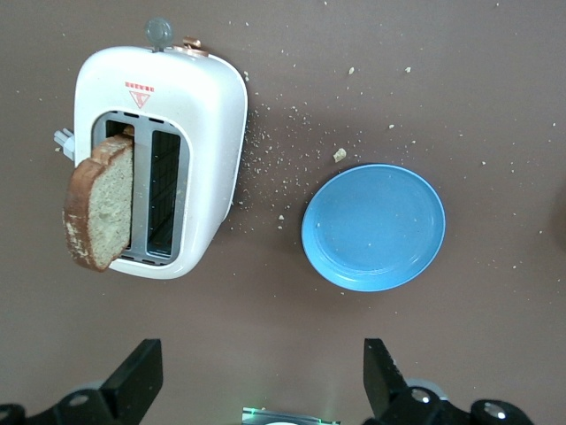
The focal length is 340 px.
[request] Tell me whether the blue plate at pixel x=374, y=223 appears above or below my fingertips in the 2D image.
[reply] above
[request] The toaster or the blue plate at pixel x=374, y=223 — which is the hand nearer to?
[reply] toaster
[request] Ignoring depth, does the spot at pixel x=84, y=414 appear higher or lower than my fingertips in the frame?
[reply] lower
